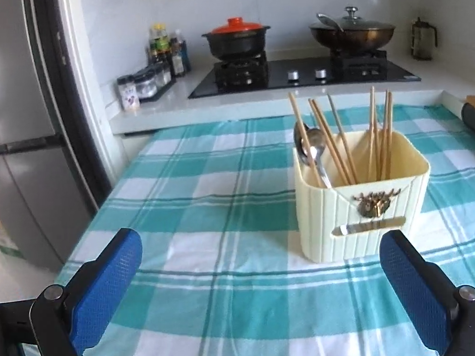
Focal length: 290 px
how wide would u say the red-lidded pot is
Answer in m. Answer in JSON. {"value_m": 0.198}
Depth comparison between the metal spoon at column 316, row 138 and the cream utensil holder: which is farther? Answer in JSON. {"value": "metal spoon"}
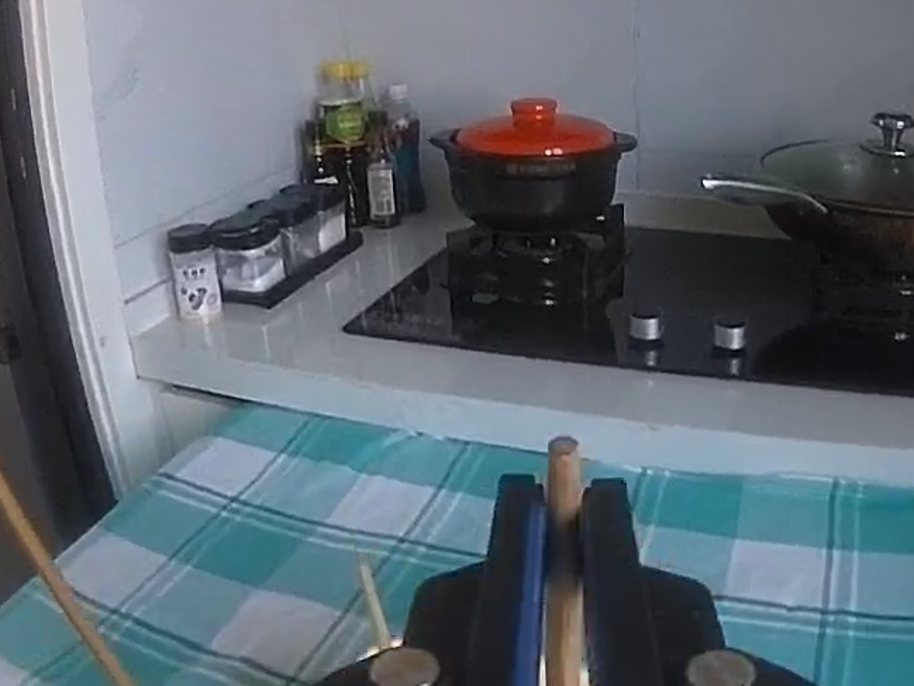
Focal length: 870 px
Depth comparison between the wok at column 887, row 206 and the red-lidded pot: which is farther? Answer in JSON. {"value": "red-lidded pot"}
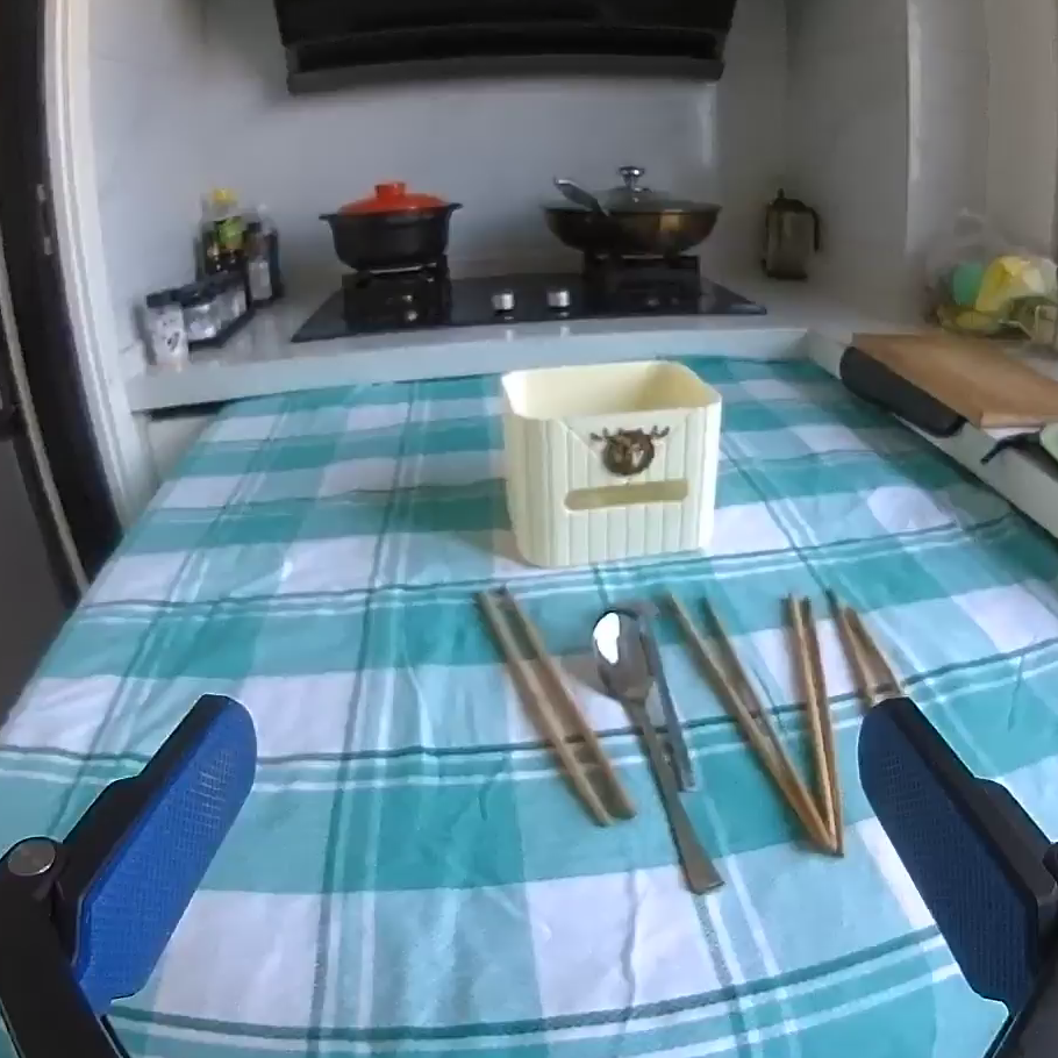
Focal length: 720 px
Depth comparison between the cream utensil box at column 608, row 449 and the red lid: which is farther? Answer in JSON. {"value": "red lid"}
